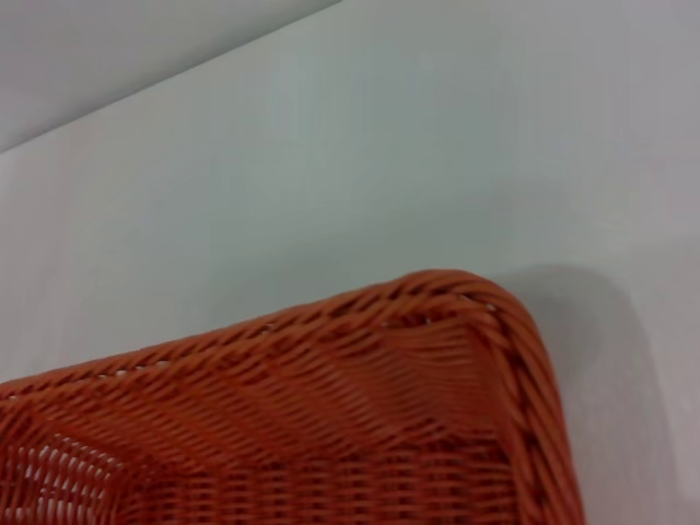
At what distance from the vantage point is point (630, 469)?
0.810ft

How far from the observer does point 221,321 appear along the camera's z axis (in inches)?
14.80

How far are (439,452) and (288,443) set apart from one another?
70 mm

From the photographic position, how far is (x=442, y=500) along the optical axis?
26.5 centimetres

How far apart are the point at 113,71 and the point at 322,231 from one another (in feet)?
0.767

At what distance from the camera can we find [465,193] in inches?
12.76

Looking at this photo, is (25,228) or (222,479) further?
(25,228)

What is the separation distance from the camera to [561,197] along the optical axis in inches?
11.76

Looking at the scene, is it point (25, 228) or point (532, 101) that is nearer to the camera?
point (532, 101)

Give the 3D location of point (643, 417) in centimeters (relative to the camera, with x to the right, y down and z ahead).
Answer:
(10.8, 5.8, 25.3)

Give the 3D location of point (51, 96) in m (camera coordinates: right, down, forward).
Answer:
(-0.231, -0.127, 0.507)

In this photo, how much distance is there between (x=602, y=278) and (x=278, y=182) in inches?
7.72

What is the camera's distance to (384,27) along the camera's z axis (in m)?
0.403

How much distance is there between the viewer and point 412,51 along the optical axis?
1.253 feet

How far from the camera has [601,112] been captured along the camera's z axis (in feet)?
1.006

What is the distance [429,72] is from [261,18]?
0.463 ft

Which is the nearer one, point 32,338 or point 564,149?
point 564,149

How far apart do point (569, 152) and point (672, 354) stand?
0.102m

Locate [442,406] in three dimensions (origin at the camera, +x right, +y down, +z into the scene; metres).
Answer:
(0.034, 0.056, 0.262)

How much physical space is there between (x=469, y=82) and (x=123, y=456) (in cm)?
26.3

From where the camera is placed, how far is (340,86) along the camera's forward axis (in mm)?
399
